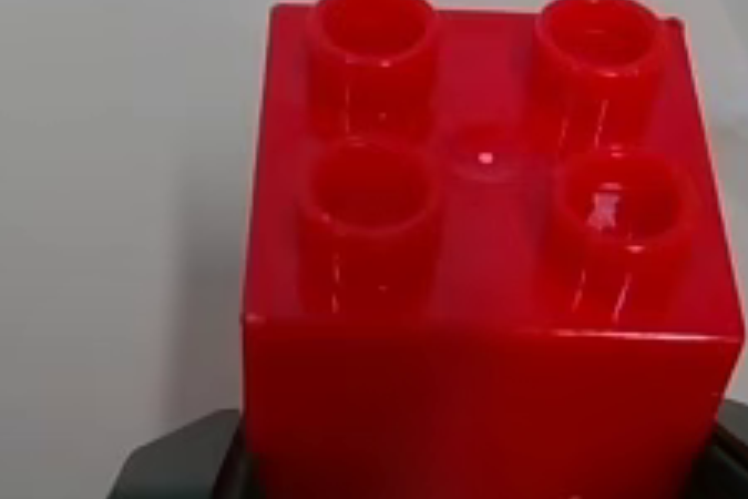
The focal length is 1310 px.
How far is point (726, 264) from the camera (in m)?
0.082
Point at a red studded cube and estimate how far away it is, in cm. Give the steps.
Position in the image: (490, 294)
Edge pixels: (244, 293), (739, 312)
Apparent size = sqrt((739 - 244)^2 + (312 - 293)^2) = 495 px
Physical size: about 3.0 cm
Distance from the camera = focal length * physical size / apparent size = 1310 * 3.0 / 495 = 7.9 cm
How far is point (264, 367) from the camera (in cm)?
8.1
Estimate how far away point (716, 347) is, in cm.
7.8
